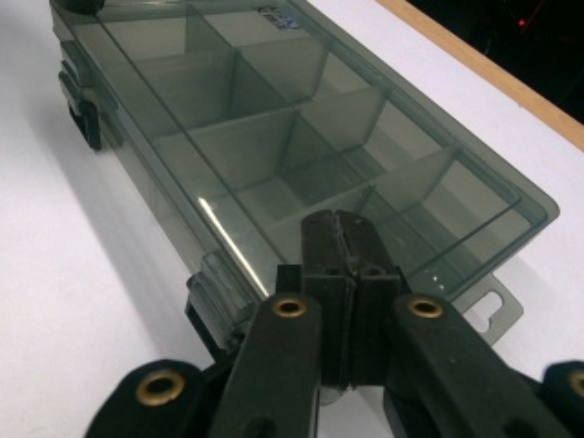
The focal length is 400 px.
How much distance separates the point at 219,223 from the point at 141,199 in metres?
0.07

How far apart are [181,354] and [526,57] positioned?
199.5cm

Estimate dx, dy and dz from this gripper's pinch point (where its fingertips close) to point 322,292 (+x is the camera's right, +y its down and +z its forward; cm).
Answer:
(-0.5, 0.8, -3.4)

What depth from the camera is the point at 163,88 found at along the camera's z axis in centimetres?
18.1

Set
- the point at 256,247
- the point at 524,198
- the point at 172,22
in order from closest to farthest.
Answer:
the point at 256,247 → the point at 524,198 → the point at 172,22

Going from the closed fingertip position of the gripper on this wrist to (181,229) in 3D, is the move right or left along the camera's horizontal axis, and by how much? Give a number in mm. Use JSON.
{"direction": "left", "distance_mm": 49}

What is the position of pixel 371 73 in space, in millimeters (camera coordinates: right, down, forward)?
(42, -76, 208)

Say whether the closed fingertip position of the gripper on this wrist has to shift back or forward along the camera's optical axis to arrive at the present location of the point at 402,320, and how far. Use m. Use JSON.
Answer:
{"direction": "back", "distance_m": 0.045}

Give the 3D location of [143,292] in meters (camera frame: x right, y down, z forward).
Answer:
(-0.054, 0.027, 0.146)

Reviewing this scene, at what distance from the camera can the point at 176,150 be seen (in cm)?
13.2

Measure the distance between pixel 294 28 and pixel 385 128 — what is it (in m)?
0.09

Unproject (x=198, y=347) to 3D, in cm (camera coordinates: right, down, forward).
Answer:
(-3.2, 4.4, 13.7)

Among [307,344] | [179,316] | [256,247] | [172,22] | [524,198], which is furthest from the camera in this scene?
[172,22]

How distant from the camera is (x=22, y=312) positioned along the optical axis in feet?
0.43

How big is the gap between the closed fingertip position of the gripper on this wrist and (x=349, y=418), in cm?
6.5

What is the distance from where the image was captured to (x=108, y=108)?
0.16m

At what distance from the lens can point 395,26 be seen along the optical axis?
0.36m

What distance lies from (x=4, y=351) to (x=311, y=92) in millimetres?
197

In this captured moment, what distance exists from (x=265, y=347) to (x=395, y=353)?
0.083ft

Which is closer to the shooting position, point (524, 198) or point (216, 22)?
point (524, 198)

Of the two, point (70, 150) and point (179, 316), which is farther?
point (70, 150)

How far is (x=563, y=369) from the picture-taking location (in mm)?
57

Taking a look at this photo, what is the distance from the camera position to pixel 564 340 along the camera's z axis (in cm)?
17.7

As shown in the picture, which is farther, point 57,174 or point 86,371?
point 57,174

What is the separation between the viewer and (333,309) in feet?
0.26

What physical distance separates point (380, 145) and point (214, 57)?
0.324 feet

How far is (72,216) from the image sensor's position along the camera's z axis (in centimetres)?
16.0
